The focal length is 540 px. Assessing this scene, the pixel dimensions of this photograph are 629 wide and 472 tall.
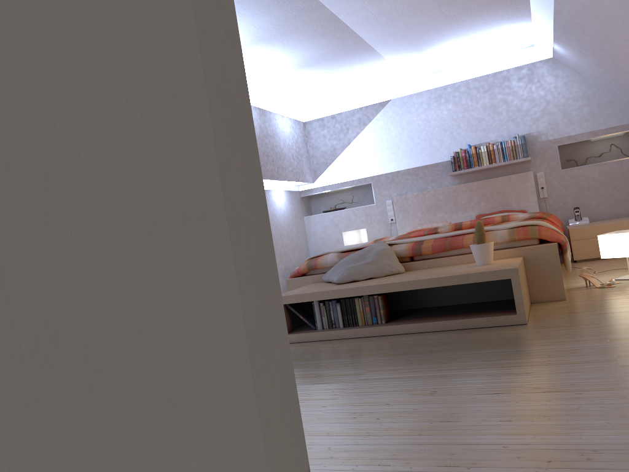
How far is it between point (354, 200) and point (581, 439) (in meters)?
6.08

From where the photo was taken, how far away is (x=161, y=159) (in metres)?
1.37

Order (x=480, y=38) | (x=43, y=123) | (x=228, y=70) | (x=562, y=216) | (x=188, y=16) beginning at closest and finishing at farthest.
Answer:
(x=188, y=16), (x=228, y=70), (x=43, y=123), (x=480, y=38), (x=562, y=216)

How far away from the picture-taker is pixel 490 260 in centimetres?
332

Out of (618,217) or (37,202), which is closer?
(37,202)

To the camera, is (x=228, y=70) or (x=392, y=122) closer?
(x=228, y=70)

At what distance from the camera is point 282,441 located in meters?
1.38

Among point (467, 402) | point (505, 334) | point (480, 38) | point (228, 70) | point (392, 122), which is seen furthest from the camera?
point (392, 122)

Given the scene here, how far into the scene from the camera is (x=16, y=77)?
1.55 m

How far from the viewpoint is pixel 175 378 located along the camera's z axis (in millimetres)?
1389

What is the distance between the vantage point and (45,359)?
157 cm

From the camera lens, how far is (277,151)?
254 inches

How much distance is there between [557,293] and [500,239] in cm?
48

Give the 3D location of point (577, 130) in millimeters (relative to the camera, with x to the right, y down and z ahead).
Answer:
(2912, -1165, 6026)

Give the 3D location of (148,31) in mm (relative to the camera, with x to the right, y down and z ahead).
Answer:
(-413, -511, 1359)

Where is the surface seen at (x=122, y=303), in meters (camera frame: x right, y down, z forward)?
(-0.51, 0.18, 1.44)

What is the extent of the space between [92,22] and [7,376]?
1062 mm

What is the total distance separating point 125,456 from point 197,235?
652 mm

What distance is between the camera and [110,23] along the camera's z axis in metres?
1.41

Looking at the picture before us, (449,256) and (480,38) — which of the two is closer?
(449,256)

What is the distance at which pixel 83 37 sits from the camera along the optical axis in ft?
4.74

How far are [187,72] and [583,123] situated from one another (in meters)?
5.77

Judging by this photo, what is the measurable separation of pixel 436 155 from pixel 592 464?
5640 millimetres
